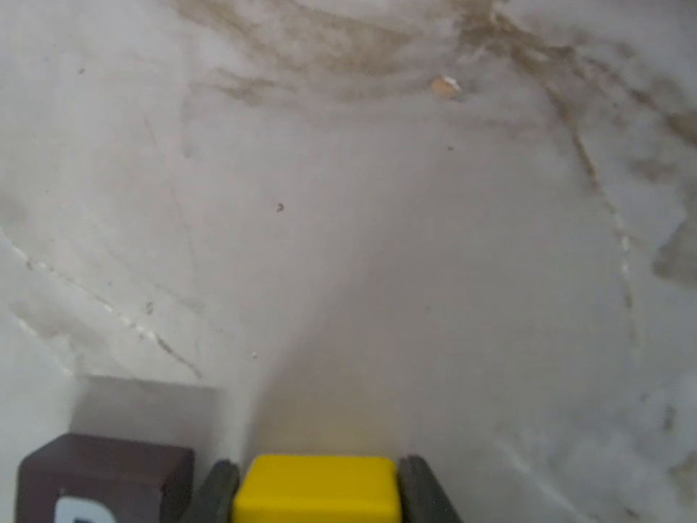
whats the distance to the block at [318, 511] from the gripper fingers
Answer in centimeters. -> 1.7
